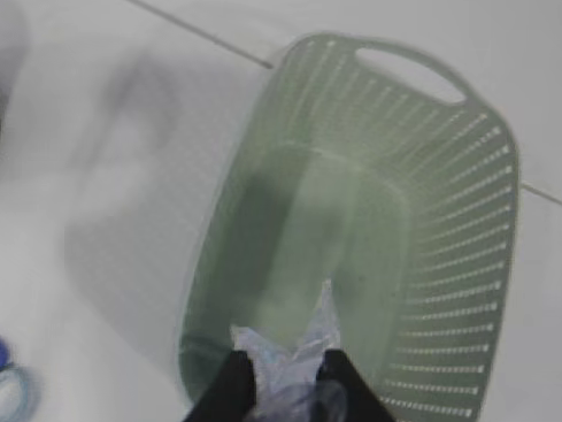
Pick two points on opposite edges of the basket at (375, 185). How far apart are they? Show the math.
Actual size ≈ 15.8 cm
Edges: (217, 201), (507, 277)
Apparent size = sqrt((507 - 217)^2 + (277 - 201)^2) = 300 px
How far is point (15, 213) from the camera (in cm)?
31.9
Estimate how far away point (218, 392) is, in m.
0.097
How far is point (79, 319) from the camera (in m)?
0.314
